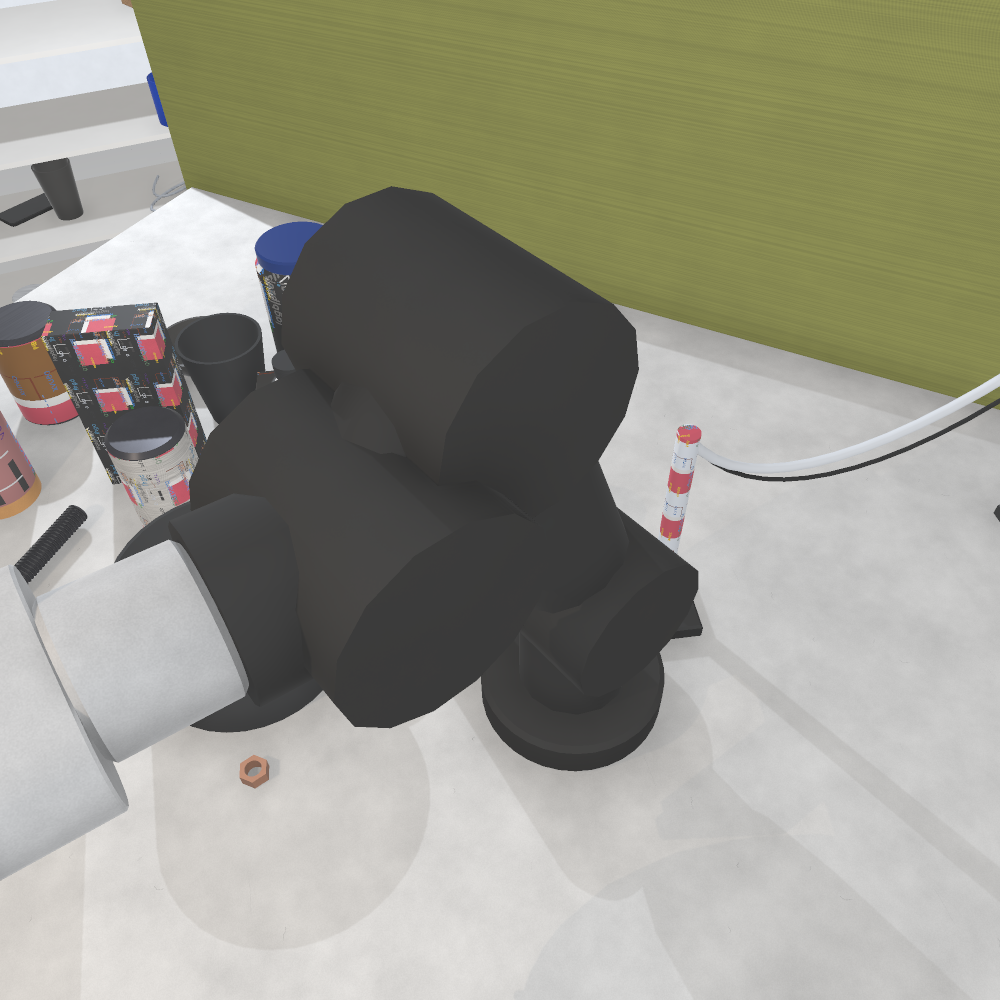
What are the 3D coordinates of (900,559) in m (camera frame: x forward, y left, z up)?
(0.780, -0.357, -0.053)

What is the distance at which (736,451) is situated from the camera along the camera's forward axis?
0.878 metres

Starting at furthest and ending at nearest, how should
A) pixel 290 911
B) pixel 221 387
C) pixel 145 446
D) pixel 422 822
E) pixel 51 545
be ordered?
pixel 221 387 → pixel 51 545 → pixel 145 446 → pixel 422 822 → pixel 290 911

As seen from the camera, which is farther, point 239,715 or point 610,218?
point 610,218

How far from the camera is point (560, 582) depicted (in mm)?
497

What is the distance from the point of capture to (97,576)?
1.061ft

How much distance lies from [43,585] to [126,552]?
15.5 centimetres

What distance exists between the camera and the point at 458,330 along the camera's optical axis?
319mm

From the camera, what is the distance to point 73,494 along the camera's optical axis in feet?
2.798

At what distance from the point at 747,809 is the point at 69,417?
2.492 feet

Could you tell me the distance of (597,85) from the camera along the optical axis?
887mm

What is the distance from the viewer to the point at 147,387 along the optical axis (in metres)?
0.781

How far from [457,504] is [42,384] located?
0.724 meters

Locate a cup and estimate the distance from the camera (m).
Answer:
[218,346], 0.912 m

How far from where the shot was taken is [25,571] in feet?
2.499

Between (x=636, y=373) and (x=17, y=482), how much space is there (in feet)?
2.226

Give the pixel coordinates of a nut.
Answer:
(249, 766)

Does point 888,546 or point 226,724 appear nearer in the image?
point 226,724

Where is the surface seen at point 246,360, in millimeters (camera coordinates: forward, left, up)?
(854, 247, 136)
